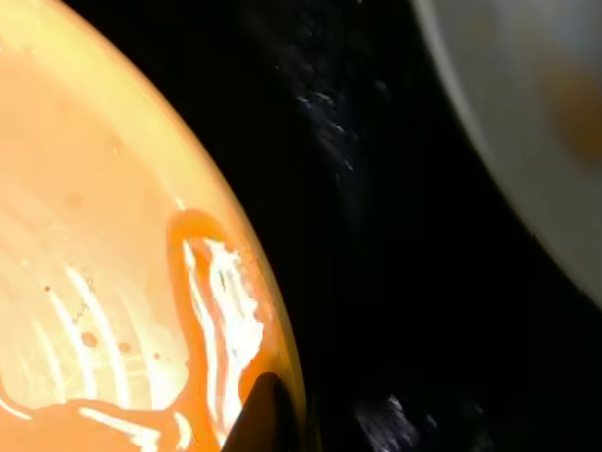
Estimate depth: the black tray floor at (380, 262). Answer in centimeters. ~8.8 cm
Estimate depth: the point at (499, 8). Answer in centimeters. ~7.4 cm
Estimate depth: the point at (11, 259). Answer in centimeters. ~10.4 cm
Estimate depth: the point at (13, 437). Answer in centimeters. ~11.2 cm
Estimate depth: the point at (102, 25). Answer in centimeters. ~8.9 cm
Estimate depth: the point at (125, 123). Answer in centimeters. ~9.3 cm
